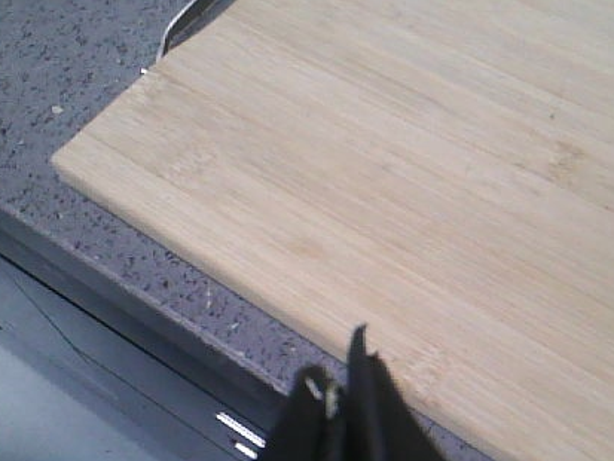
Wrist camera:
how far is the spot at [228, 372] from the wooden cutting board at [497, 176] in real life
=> 14.0cm
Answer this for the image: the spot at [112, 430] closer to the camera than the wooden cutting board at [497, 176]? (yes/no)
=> no
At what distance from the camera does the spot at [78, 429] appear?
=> 113.4cm
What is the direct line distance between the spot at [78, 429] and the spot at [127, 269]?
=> 91.2cm
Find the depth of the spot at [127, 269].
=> 31.2cm
